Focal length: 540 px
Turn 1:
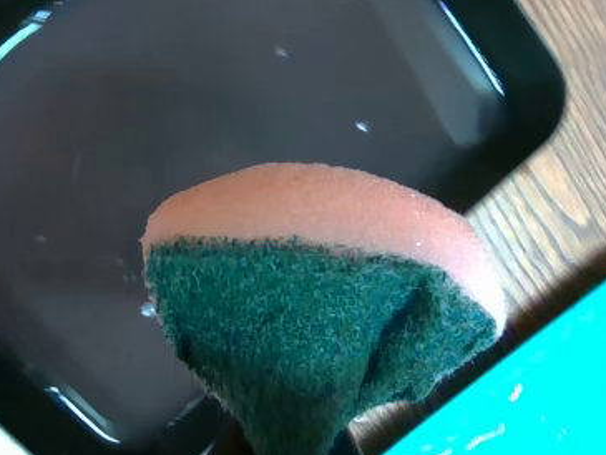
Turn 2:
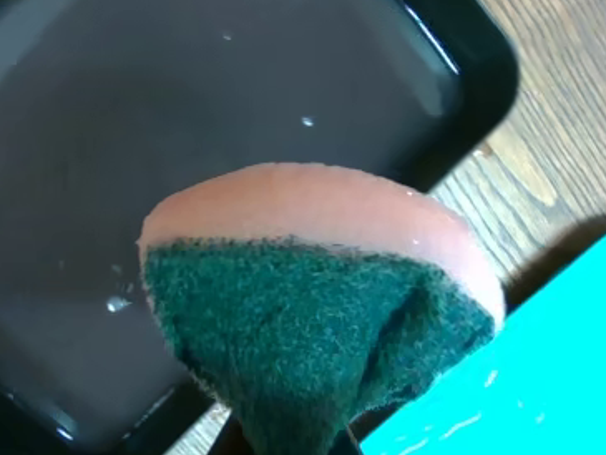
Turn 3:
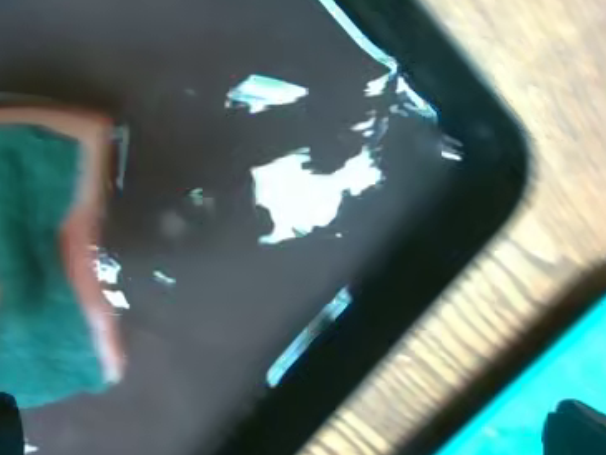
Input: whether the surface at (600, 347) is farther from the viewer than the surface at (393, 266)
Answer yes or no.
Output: Yes.
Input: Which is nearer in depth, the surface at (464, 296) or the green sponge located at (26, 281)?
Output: The green sponge located at (26, 281).
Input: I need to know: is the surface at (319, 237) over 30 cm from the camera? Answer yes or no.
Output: No.
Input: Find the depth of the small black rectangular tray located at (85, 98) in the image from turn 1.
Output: Approx. 23.0 cm.
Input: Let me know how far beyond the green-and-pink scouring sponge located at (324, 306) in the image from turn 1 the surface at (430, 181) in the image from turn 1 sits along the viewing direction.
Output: Approx. 20.2 cm.
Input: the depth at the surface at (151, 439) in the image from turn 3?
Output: Approx. 21.6 cm.
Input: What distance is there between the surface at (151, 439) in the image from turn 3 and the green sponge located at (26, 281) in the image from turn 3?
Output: Approx. 9.2 cm.
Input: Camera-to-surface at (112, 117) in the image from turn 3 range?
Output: Approx. 17.9 cm.
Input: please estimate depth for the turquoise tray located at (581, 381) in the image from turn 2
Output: Approx. 30.4 cm.
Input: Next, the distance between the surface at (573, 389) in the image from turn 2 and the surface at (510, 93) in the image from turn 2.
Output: Approx. 17.3 cm.
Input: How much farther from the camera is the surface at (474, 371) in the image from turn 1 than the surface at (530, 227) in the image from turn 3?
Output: 4.2 cm.
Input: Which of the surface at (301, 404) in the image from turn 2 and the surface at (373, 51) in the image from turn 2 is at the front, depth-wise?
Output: The surface at (301, 404) in the image from turn 2.
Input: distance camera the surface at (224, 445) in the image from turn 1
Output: Approx. 7.2 cm.
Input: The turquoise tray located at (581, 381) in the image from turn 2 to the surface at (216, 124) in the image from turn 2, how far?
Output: Approx. 24.3 cm.
